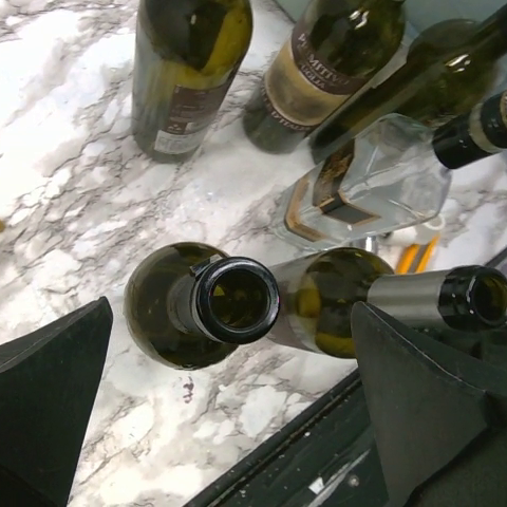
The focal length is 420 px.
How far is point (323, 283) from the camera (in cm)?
25.6
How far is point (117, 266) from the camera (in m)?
0.406
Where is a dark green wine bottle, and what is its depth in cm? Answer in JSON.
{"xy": [343, 39], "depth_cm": 28.7}
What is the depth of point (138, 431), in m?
0.394
